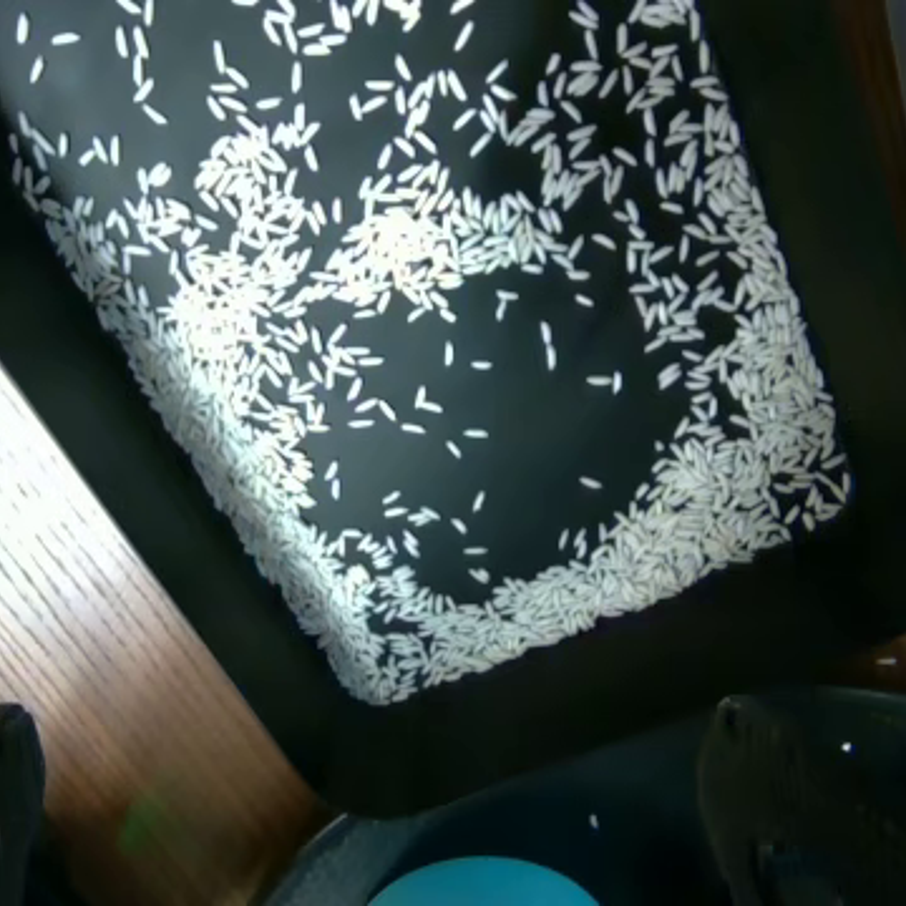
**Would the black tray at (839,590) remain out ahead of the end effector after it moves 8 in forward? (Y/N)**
N

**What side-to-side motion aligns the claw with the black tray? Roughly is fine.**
right by 5 in

